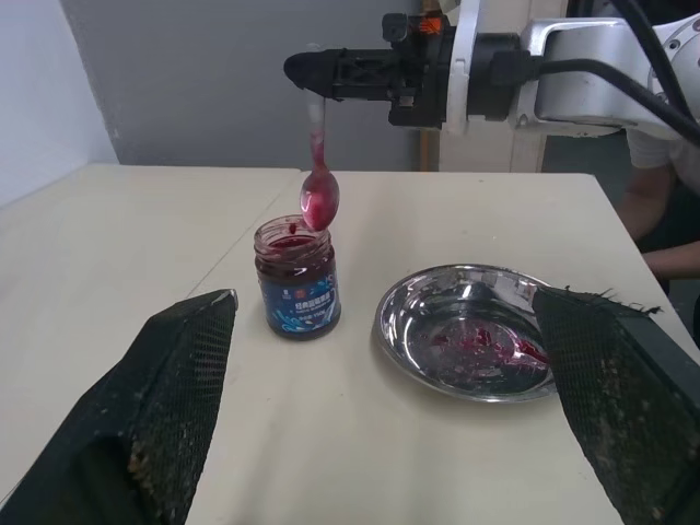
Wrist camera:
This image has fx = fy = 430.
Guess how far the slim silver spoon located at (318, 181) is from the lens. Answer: I'd say 252 millimeters.
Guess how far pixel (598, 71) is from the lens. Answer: I'd say 192 millimeters.
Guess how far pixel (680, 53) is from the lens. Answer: I'd say 204 millimeters.
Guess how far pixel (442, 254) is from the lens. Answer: I'd say 413 millimeters.
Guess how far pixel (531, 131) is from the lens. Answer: I'd say 236 millimeters.
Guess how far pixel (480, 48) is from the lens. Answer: I'd say 212 millimeters.
